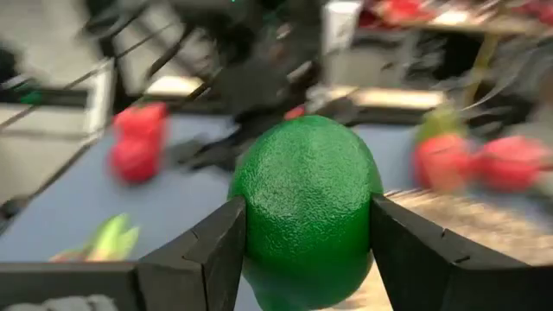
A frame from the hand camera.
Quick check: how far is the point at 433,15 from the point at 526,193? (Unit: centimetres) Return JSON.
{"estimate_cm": 217.2}
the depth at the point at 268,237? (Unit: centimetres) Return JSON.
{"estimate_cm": 9.3}
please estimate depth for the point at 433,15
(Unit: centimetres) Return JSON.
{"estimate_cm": 208.6}
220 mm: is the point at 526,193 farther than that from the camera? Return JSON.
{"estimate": true}
